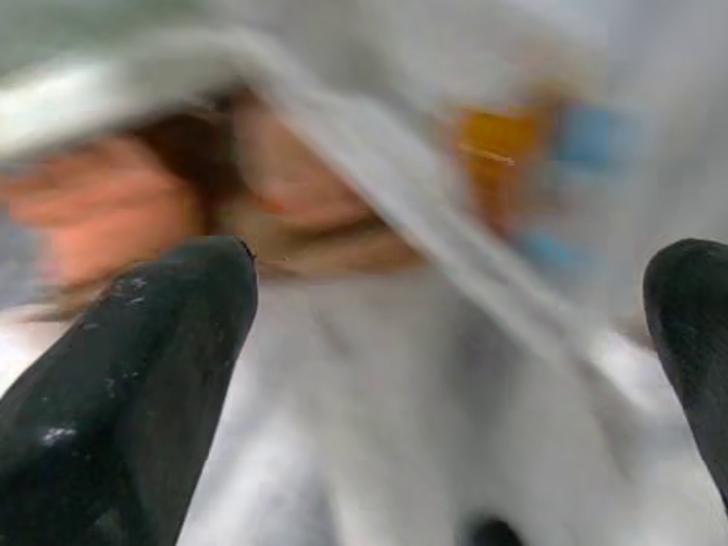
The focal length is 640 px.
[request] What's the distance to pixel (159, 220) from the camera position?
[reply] 852 millimetres
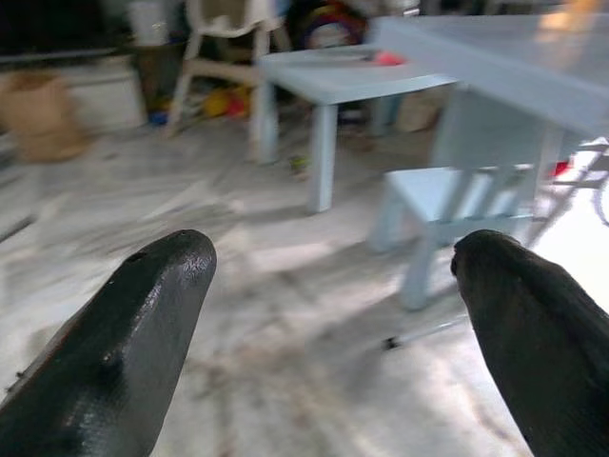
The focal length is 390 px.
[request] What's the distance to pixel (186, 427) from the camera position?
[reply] 825 millimetres
